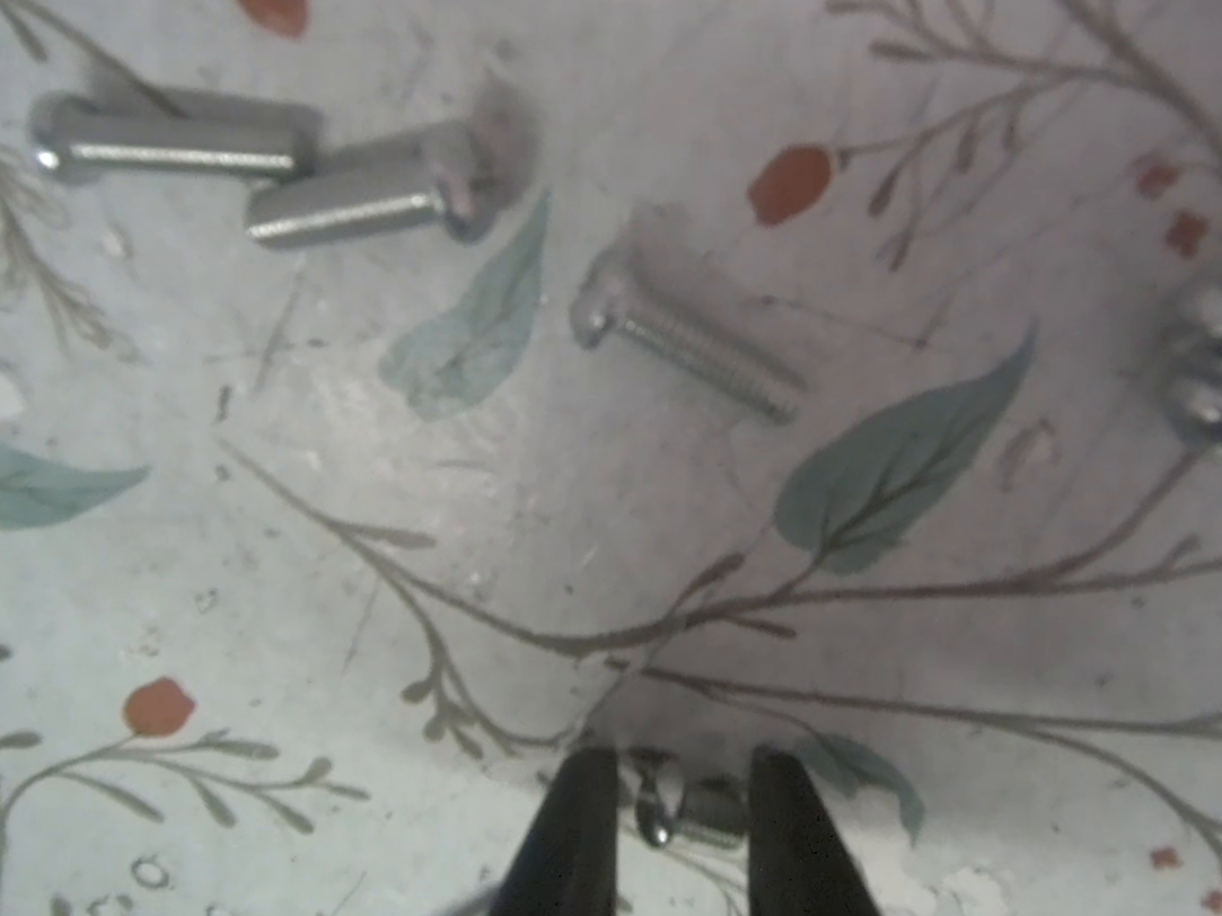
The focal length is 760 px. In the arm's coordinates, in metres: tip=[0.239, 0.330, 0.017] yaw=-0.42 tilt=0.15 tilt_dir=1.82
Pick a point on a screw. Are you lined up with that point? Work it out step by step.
Screw: pixel (616, 306)
Going straight down, the gripper lands at: (686, 770)
Offset right in the image ≈ -0.006 m
Offset up in the image ≈ 0.061 m
Image right, in the arm's axes = (cos(yaw), sin(yaw)) = (cos(-0.42), sin(-0.42)) = (0.913, -0.408)
Image up, in the arm's axes = (-sin(yaw), cos(yaw)) = (0.408, 0.913)
Move = offset right × image right + offset up × image up = -0.006 × (0.913, -0.408) + 0.061 × (0.408, 0.913) = (0.019, 0.058) m
Target = tip + move = (0.239, 0.330) + (0.019, 0.058) = (0.258, 0.388) m
Distance to move = √(0.019² + 0.058²) = 0.061 m
Lined up (within 0.02 m)? 0.061 ≥ 0.02, so no
